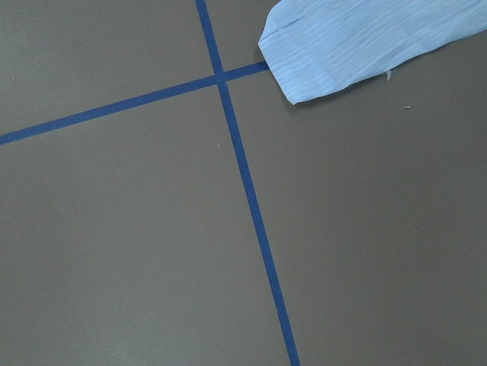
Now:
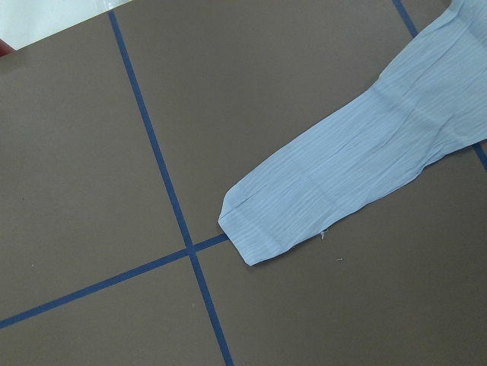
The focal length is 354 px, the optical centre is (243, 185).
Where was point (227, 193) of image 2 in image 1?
[272, 8]
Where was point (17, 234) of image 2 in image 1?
out of view
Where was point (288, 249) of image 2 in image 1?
[344, 88]
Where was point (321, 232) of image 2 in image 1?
[387, 72]
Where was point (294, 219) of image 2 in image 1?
[356, 51]
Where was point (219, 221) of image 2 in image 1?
[260, 43]
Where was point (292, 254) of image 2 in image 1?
[347, 95]
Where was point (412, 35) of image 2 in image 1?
out of view
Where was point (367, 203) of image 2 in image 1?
[451, 40]
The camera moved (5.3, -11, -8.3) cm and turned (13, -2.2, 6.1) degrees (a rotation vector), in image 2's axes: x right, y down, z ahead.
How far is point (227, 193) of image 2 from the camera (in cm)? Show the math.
Same point in image 1: (272, 8)
Lens distortion: small
Without the rotation = (272, 8) rotated by (-13, 2.2, -6.1) degrees = (269, 97)
Shift in y = 97 − 193 = -96 px
Pixels from centre = 97 − 185 = -88 px
Depth = (focal length × move down − pixels from centre × move ahead) ÷ shift = (354 × (-11) − (-88) × (-8.3)) ÷ (-96) = (-3894 − 730.4) ÷ (-96) = -4624.4 ÷ (-96) = 48.2 cm
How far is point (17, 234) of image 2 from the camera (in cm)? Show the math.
Same point in image 1: out of view, so can't triangulate
Depth by eye ≈ 50.5 cm
